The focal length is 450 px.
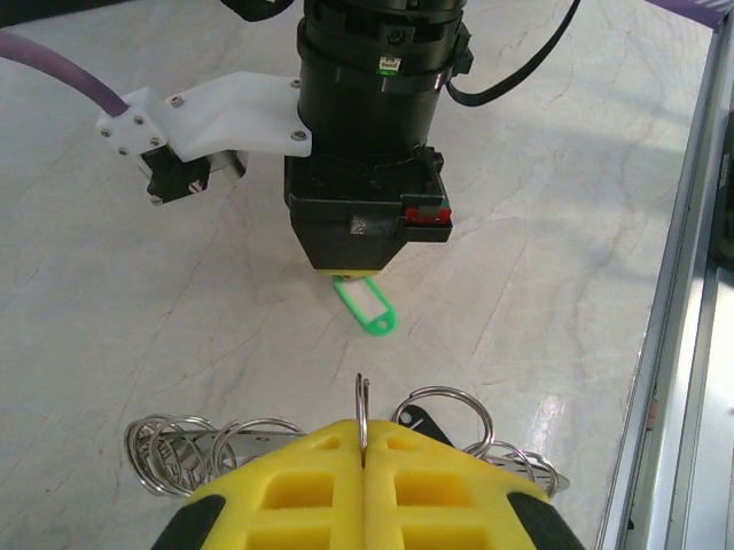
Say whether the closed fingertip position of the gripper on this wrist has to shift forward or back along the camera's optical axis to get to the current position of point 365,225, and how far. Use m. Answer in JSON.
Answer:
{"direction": "forward", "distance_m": 0.085}

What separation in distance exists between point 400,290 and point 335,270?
0.059m

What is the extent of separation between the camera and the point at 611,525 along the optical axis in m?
0.227

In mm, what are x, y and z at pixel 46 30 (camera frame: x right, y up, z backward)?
(-245, 192, -348)

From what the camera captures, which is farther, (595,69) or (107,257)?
(595,69)

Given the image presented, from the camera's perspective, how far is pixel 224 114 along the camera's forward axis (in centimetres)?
17.7

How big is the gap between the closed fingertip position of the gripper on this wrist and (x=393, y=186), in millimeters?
110

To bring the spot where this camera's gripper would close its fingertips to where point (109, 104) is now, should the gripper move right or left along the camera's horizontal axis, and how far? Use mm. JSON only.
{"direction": "left", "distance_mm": 87}

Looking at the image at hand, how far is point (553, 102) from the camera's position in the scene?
38.9 cm

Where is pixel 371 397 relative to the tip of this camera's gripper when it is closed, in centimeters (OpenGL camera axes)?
(0.5, -3.0, -15.0)

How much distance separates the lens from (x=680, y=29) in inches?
18.86

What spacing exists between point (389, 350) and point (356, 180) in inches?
4.56

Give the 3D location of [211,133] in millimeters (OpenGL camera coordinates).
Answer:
(-57, 55, -173)

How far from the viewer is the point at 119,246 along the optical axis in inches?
10.51

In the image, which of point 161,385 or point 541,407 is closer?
point 161,385

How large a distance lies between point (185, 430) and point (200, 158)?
0.431 ft

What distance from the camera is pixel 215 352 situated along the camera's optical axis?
0.799ft

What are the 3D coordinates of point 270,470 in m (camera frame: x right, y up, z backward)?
(-0.014, -0.031, -0.071)

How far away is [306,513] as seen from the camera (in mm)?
60

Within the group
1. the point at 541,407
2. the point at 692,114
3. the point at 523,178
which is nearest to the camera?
the point at 541,407

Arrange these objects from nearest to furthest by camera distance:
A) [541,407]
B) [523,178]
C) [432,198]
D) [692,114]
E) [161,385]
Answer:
[432,198] < [161,385] < [541,407] < [523,178] < [692,114]

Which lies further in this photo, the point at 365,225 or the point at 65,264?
the point at 65,264

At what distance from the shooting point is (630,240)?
0.322m

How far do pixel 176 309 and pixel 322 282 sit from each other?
0.085 meters

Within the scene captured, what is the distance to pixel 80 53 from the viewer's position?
1.121ft

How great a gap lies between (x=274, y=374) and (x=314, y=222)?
94 mm

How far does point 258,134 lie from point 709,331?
307 millimetres
